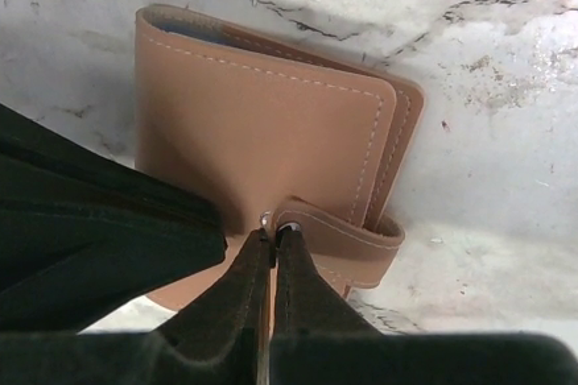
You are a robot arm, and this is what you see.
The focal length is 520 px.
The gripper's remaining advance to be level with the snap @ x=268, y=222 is 6 millimetres.
